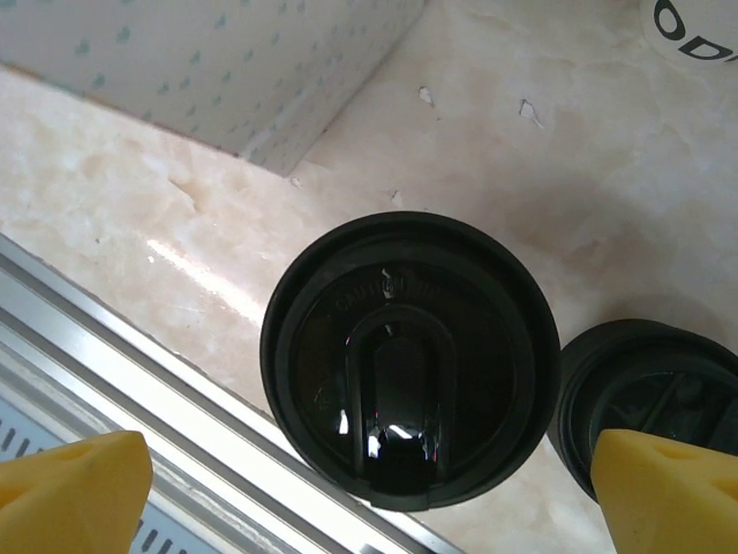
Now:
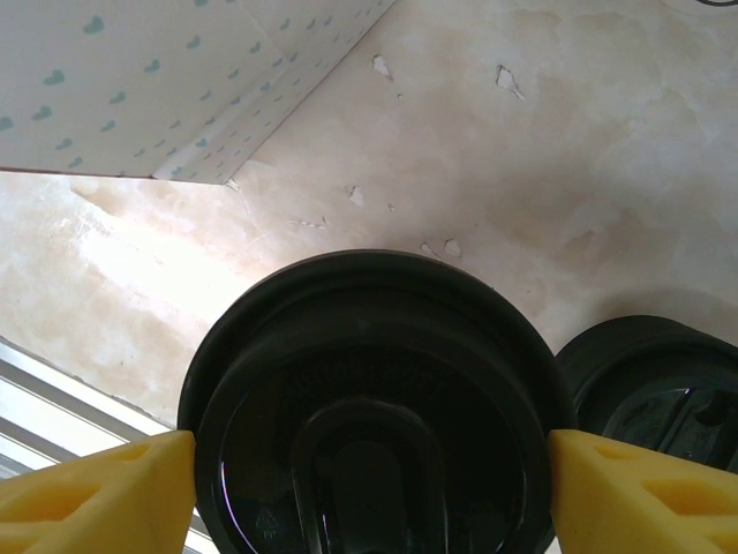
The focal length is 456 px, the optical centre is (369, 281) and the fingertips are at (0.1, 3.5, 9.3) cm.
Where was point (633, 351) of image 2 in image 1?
[627, 340]
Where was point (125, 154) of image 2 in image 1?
[223, 128]
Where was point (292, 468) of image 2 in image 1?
[345, 356]
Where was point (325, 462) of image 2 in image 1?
[370, 352]
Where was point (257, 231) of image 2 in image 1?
[313, 222]
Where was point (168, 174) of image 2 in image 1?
[248, 154]
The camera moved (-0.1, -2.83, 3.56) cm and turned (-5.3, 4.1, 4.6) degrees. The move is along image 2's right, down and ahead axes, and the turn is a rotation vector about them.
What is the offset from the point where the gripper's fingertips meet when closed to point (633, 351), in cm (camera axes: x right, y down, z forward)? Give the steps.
Match in image 1: (627, 340)
Lens distortion: small
Without the rotation = (627, 340) rotated by (5.3, -4.1, -4.6) degrees = (586, 277)
Parallax in y = 277 - 351 = -74 px
Pixels from centre = 277 - 281 = -4 px
Depth = (focal length · move down - pixels from centre · move ahead) / parallax = (456 · (-2.83) - (-4) · 3.56) / (-74) = (-1290.48 - (-14.24)) / (-74) = -1276.24 / (-74) = 17.2 cm
Right of the camera ≈ 10.1 cm
Down from the camera ≈ 2.7 cm
From the fingertips = (right, down, depth) - fingertips = (10.1, 2.7, 17.2) - (0.1, 3.5, 9.3) = (10.0, -0.8, 7.9) cm
Between the fingers? no
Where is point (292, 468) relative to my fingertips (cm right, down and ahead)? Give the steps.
Match in image 1: (345, 356)
Lens distortion: small
Without the rotation = (345, 356) rotated by (5.3, -4.1, -4.6) degrees = (317, 317)
Parallax in y = 317 - 468 = -151 px
Pixels from centre = 317 - 281 = 36 px
Depth = (focal length · move down - pixels from centre · move ahead) / parallax = (456 · (-2.83) - 36 · 3.56) / (-151) = (-1290.48 - 128.16) / (-151) = -1418.64 / (-151) = 9.4 cm
Right of the camera = (x - centre x) · depth / focal length = (292 - 369) · 9.4 / 456 = -1.6 cm
Down from the camera = (y - centre y) · depth / focal length = (468 - 281) · 9.4 / 456 = 3.9 cm
From the fingertips = (right, down, depth) - fingertips = (-1.6, 3.9, 9.4) - (0.1, 3.5, 9.3) = (-1.7, 0.4, 0.1) cm
Between the fingers? yes
